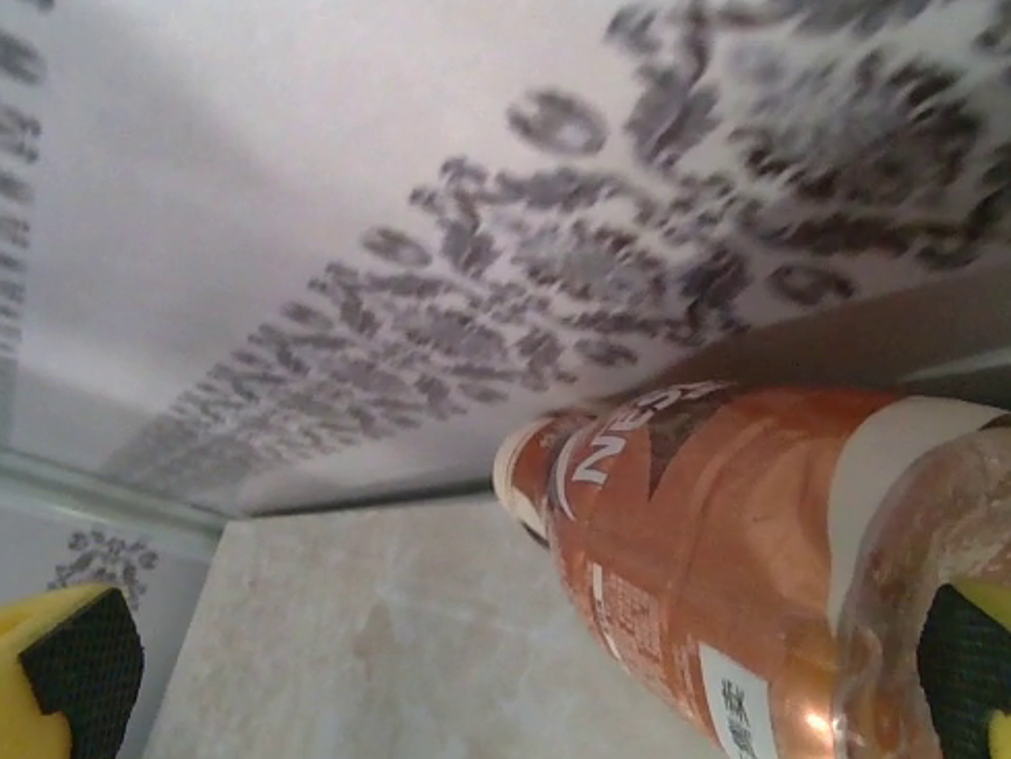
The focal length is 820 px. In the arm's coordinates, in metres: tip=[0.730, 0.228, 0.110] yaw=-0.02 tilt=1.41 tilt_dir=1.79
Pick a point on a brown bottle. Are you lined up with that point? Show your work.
Brown bottle: at (755, 544)
Spot straight below the gripper: (740, 692)
Offset right in the picture ≈ 0.010 m
Offset up in the picture ≈ 0.016 m
Picture right, in the arm's axes = (cos(yaw), sin(yaw)) = (cos(-0.02), sin(-0.02)) = (1.000, -0.020)
Picture up, in the arm's axes = (-sin(yaw), cos(yaw)) = (0.020, 1.000)
Move = offset right · picture right + offset up · picture up = 0.010 · (1.000, -0.020) + 0.016 · (0.020, 1.000) = (0.010, 0.016) m
Target = tip + move = (0.730, 0.228) + (0.010, 0.016) = (0.740, 0.244) m
Distance to move = √(0.010² + 0.016²) = 0.019 m
Lined up (within 0.02 m)? 0.019 < 0.02, so yes
